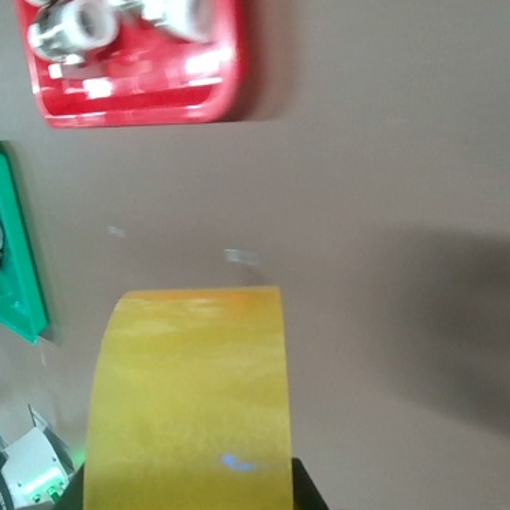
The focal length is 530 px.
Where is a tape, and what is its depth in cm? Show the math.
Pixel: (188, 499)
Opposite edges: (86, 455), (289, 451)
Size in the image = √((289 - 86)² + (455 - 451)²) = 203 px
Physical size ≈ 4.7 cm
Depth = focal length · physical size / size in the image = 530 · 4.7 / 203 = 12.3 cm
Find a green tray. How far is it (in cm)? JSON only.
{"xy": [28, 314], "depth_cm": 87.8}
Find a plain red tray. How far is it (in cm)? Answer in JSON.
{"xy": [152, 77], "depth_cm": 46.1}
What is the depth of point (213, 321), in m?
0.144
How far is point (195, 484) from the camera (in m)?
0.118
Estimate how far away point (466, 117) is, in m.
0.275
